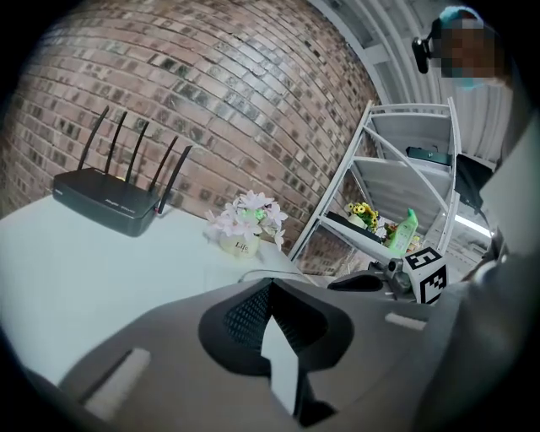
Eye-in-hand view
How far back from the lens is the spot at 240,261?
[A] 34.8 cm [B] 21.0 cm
[A]
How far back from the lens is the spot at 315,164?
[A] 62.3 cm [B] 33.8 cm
[A]
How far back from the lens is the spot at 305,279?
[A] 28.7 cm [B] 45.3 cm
[B]
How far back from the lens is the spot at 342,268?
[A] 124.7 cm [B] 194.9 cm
[A]
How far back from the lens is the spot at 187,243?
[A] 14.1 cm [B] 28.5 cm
[B]
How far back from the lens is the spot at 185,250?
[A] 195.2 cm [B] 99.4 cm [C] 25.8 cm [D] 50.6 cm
[C]
